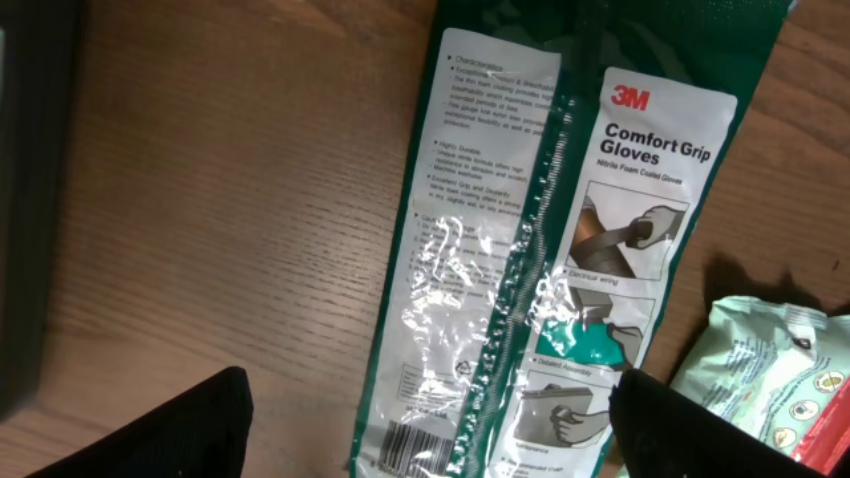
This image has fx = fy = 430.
Prompt: After turning the picture upside down, would the barcode end up nearer the top edge than the package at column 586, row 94?
Response: yes

Prompt: Which direction, left or right in the image, do you nudge the package to move it farther from the barcode?
Response: right

Prompt: If the barcode and the package traded places in a tray, with the package moving to where the barcode is, which way in the image would the package move, left or right?
Response: left

